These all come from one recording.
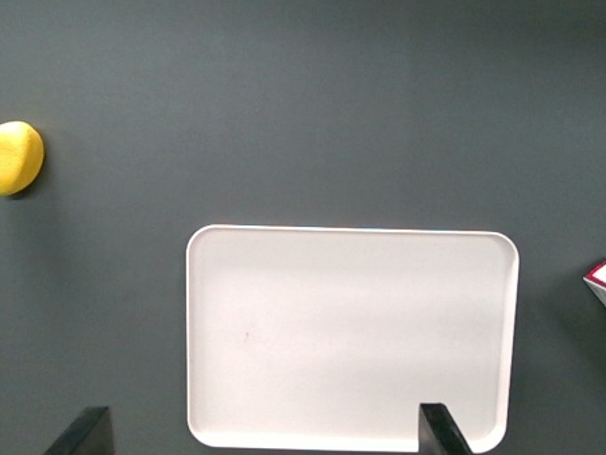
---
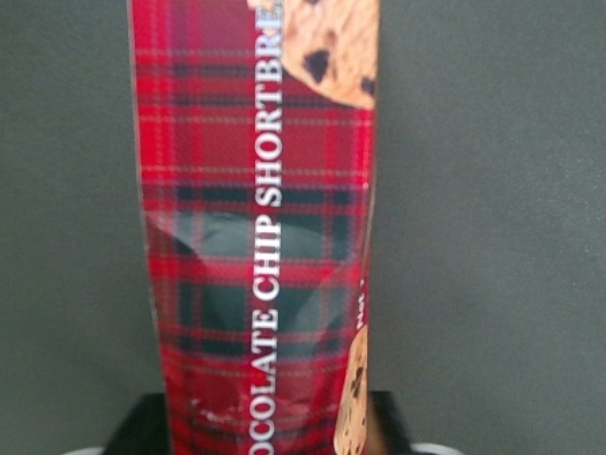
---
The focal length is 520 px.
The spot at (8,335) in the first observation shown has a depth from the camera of 62 cm.
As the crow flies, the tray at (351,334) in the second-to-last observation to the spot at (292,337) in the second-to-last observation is 7 cm.
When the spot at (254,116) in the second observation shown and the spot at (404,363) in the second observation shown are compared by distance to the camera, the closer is the spot at (254,116) in the second observation shown.
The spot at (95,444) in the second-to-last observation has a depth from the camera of 13 cm.
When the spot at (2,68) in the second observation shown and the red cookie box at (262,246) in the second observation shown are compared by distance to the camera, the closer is the red cookie box at (262,246) in the second observation shown.
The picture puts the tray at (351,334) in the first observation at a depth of 61 cm.
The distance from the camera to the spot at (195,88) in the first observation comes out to 59 cm.
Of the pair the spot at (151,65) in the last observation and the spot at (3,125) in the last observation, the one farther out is the spot at (3,125) in the last observation.
